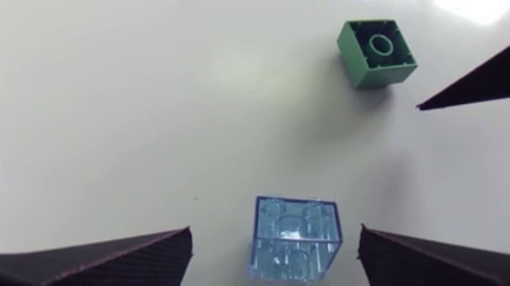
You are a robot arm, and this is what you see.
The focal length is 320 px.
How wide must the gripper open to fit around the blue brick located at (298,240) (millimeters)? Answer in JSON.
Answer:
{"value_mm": 32}
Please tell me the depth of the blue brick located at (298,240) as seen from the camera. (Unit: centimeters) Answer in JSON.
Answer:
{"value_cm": 11.2}
